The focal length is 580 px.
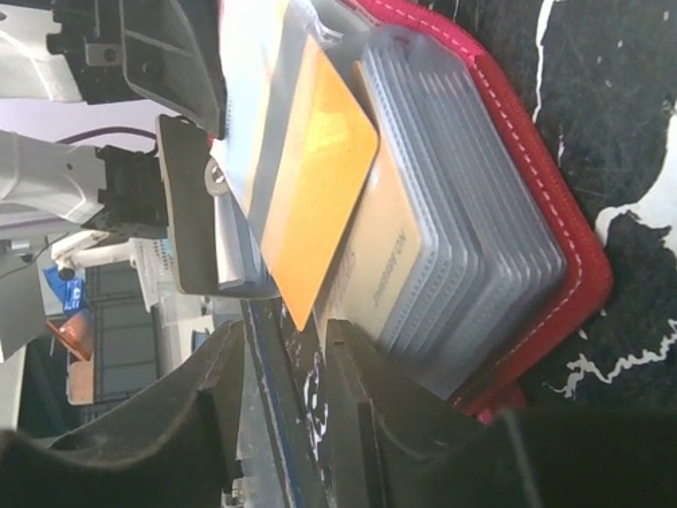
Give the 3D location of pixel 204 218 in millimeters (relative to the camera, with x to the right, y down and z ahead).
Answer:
(-73, -19, 311)

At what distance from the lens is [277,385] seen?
0.46 meters

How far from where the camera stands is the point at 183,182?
309 mm

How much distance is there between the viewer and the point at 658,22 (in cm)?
8.5

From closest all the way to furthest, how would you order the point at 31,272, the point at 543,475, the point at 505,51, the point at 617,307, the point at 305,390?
1. the point at 543,475
2. the point at 617,307
3. the point at 505,51
4. the point at 305,390
5. the point at 31,272

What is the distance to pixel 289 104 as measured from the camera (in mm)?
155

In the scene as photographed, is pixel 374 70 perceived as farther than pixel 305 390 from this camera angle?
No

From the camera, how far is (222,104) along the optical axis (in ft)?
0.69

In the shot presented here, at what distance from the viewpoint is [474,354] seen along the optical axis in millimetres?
117

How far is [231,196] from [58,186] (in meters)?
0.28

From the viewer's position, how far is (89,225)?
1.828ft

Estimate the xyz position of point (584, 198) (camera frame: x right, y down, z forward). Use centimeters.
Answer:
(4.2, -1.0, 10.4)

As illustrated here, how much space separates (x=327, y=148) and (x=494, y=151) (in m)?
0.04

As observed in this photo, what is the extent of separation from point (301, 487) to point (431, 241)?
350 mm

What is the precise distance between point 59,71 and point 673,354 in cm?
36.6

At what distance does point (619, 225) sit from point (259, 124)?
0.11 m

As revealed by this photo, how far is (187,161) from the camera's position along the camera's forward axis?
1.023 ft

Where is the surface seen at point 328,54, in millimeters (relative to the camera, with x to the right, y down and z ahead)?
(-2, -45, 131)

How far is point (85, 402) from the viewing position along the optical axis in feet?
8.32

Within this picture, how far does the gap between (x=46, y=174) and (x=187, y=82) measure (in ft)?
1.10

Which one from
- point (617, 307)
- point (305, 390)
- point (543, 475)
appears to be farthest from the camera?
point (305, 390)

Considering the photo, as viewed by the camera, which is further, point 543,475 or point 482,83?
point 482,83

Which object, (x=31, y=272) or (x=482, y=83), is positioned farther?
(x=31, y=272)
